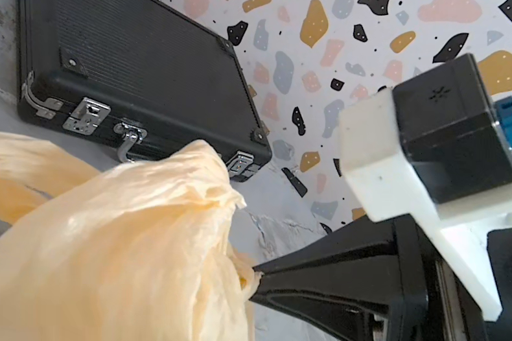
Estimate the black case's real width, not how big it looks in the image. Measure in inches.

12.1 in.

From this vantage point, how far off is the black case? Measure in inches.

16.6 in.

